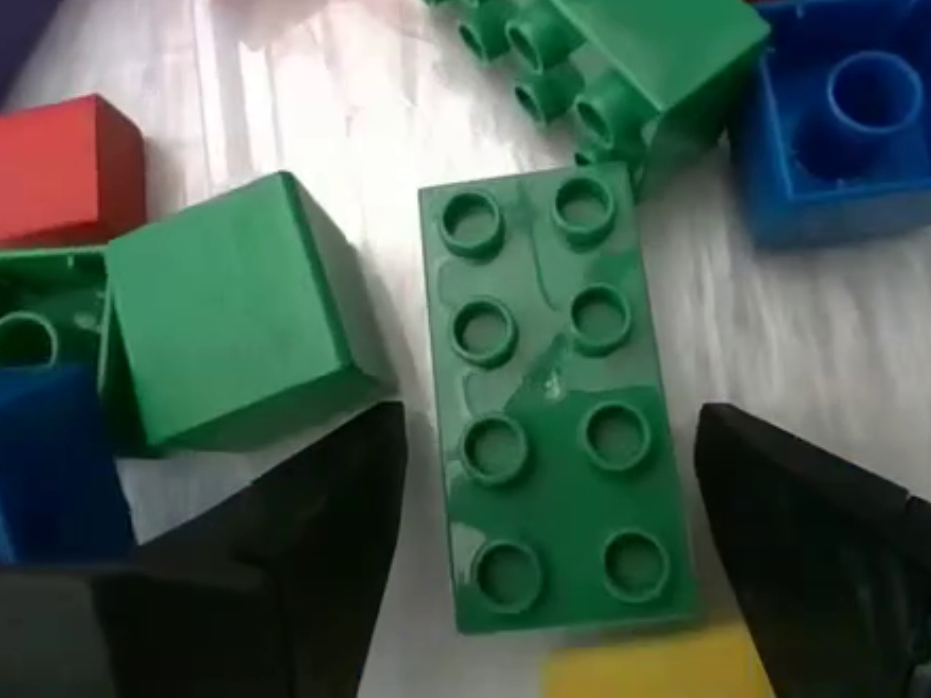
- Moving the small green block at [565, 520] toward the blue block at [876, 132]: is that a move to the left or to the right in this view?
= right
- Which way, up or down in the image, would the long red block at [24, 179] have to slide to end up at the long green block at [630, 37]?
= up
- Must the long green block at [630, 37] go left or right to be in the horizontal centre of the picture?
= left
- On the screen, to get to the long green block at [630, 37], which vertical direction does the small green block at [565, 520] need to take?
= up
- Can you confirm whether the small green block at [565, 520] is narrower than 19 millimetres? Write 1 for yes and 0 for no.
= 0
